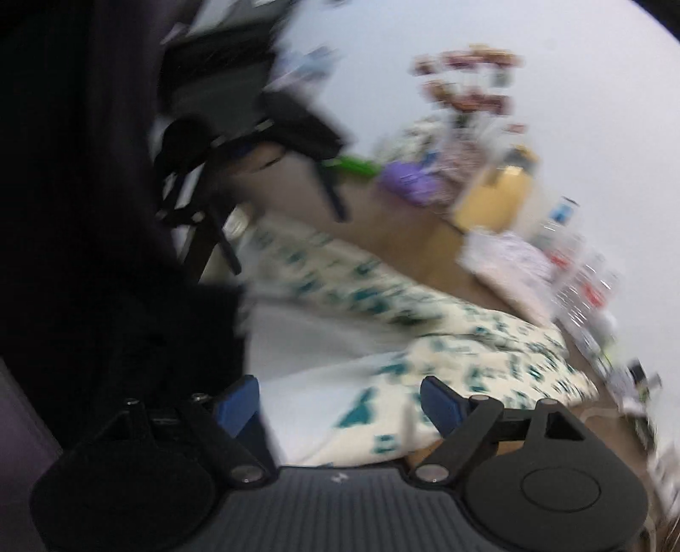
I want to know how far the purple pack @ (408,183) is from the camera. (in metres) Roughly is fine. I'd estimate 0.73 metres.
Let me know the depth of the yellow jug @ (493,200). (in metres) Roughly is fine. That's 0.76 metres.
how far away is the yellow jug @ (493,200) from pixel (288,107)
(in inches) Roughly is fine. The distance is about 29 inches.
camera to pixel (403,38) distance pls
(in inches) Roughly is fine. 43 inches.
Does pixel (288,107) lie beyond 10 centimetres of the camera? Yes
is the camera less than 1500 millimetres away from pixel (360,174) Yes
